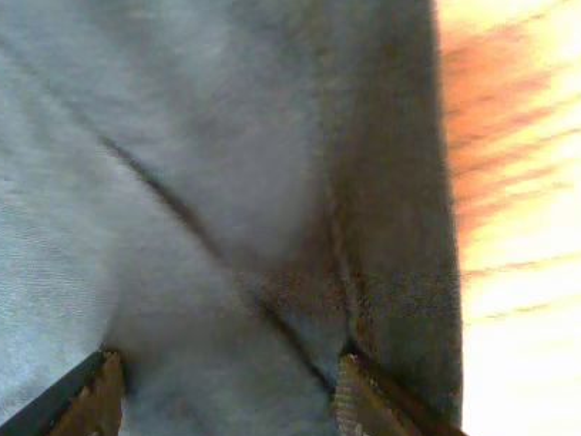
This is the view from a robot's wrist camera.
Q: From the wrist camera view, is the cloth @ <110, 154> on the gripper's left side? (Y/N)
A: Y.
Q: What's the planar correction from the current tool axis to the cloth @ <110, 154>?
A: Left by 2.3 cm / up by 4.3 cm.
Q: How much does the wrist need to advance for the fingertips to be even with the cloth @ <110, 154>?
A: ~1.4 cm.
